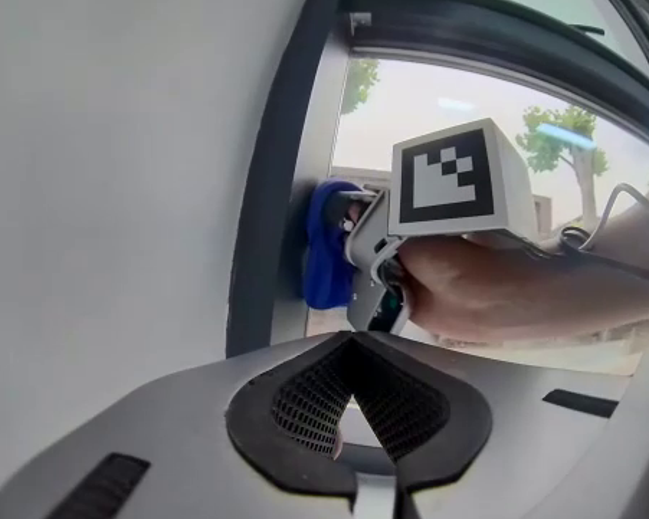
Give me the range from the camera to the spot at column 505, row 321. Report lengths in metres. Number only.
0.103
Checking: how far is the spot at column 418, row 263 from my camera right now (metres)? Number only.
0.124
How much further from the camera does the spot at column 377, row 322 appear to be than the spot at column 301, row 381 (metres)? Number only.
0.079
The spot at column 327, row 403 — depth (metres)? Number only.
0.093
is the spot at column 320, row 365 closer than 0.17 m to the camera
Yes.
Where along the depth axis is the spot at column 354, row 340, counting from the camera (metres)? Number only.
0.104
